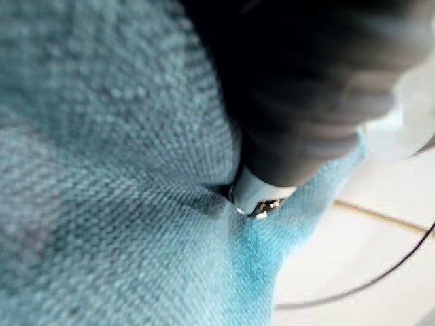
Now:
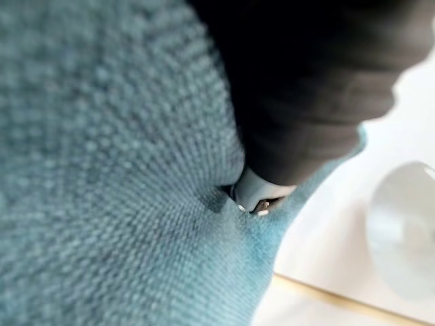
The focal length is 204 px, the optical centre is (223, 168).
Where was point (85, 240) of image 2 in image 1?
moved
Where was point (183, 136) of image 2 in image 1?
moved
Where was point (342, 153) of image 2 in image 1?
on the gripper
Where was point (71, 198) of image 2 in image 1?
moved
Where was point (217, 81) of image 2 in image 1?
moved
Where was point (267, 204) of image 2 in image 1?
on the gripper
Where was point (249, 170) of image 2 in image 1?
on the gripper
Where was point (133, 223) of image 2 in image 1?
moved
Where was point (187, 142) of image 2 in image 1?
moved
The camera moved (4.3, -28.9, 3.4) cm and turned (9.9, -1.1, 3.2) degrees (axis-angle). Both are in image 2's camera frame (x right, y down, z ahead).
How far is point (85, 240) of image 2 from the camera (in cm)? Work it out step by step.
Match in image 1: it moved, so can't triangulate
Depth by eye ≈ 6.1 cm
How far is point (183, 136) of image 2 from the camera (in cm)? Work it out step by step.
Match in image 1: it moved, so can't triangulate
Depth by eye ≈ 7.0 cm
